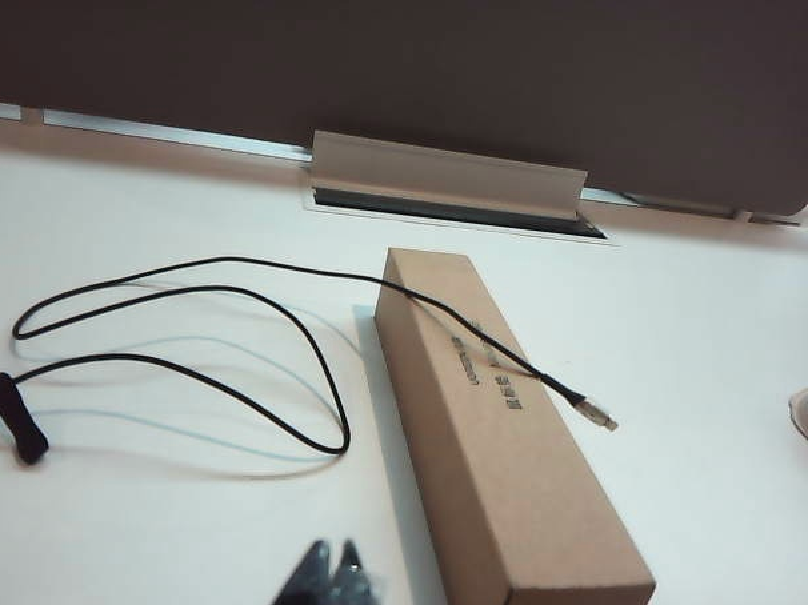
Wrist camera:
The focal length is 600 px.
### How close are the fingertips to the brown cardboard box at (x=539, y=559), distance-wise in cm?
Approx. 17.8 cm.

